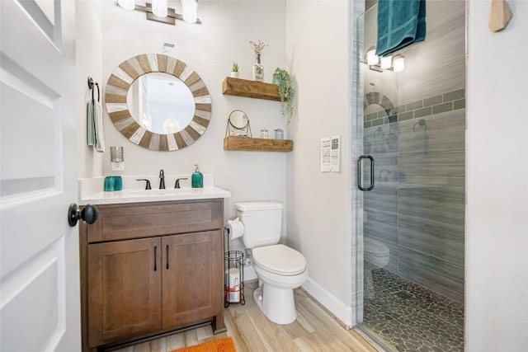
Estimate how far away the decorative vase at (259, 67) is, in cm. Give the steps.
Edge pixels: (258, 53), (258, 80)
Real span: about 26.3 cm
Span in pixels = 80 - 53 = 27 px
Focal length: about 240 px
Distance from the camera = focal length * real span / span in pixels = 240 * 26.3 / 27 = 233.8 cm
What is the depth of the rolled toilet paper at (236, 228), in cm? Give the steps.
Edge pixels: (232, 219), (238, 238)
Real span: about 16.1 cm
Span in pixels = sqrt((238 - 232)^2 + (238 - 219)^2) = 20 px
Distance from the camera = focal length * real span / span in pixels = 240 * 16.1 / 20 = 193.2 cm
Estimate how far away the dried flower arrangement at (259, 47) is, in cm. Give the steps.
Edge pixels: (250, 44), (267, 44)
Real span: about 16.3 cm
Span in pixels = 267 - 250 = 17 px
Distance from the camera = focal length * real span / span in pixels = 240 * 16.3 / 17 = 230.1 cm
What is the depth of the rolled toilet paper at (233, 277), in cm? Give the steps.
Edge pixels: (232, 267), (232, 288)
Real span: about 16.4 cm
Span in pixels = 288 - 267 = 21 px
Distance from the camera = focal length * real span / span in pixels = 240 * 16.4 / 21 = 187.4 cm
